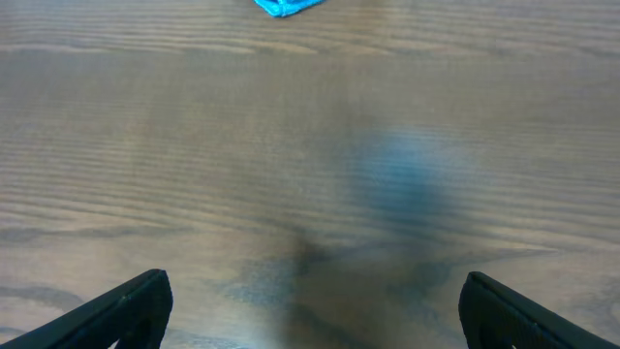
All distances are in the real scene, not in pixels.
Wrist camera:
the spot at <353, 296>–the spot at <417, 209> distance: 3.0 inches
which farther the spot at <383, 83> vs the spot at <417, 209>: the spot at <383, 83>
spatial distance the spot at <349, 288> to the spot at <316, 281>: 0.9 inches
the spot at <563, 239> distance from viewpoint: 8.2 inches
the spot at <353, 296> distance to camera: 7.9 inches
